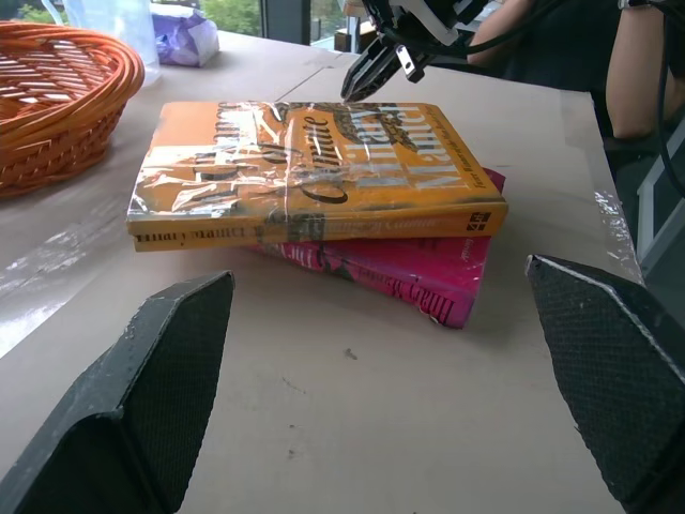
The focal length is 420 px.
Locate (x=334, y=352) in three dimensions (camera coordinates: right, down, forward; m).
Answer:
(-0.004, 0.046, 0.208)

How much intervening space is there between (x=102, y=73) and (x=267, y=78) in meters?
0.221

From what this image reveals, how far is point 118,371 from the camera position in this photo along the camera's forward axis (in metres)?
0.061

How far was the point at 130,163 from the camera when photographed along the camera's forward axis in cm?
34.9

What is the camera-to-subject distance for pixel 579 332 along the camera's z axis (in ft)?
0.266

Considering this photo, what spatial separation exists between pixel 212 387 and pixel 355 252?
0.506 feet

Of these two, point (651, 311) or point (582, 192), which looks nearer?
point (651, 311)

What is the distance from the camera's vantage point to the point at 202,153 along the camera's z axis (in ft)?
0.850

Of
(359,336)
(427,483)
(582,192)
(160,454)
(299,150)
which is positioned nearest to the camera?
(160,454)

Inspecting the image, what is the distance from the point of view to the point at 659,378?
0.200 ft

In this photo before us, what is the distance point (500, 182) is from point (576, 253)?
7.1 centimetres

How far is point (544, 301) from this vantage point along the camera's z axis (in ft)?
0.315

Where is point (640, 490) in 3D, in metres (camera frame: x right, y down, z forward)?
(0.046, 0.036, 0.065)

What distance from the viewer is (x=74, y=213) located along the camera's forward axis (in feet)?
0.945

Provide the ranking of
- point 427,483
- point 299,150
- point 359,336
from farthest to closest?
1. point 299,150
2. point 359,336
3. point 427,483

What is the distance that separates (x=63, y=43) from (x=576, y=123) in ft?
1.830

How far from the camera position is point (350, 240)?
0.787ft

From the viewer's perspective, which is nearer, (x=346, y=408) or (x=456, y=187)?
(x=346, y=408)

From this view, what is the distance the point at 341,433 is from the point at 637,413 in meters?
0.129

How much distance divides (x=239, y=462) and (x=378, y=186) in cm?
15.5

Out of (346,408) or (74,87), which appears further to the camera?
(74,87)

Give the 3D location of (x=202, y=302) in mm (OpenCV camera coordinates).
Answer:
(-27, 9, 82)

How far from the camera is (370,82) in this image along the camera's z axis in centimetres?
36.1
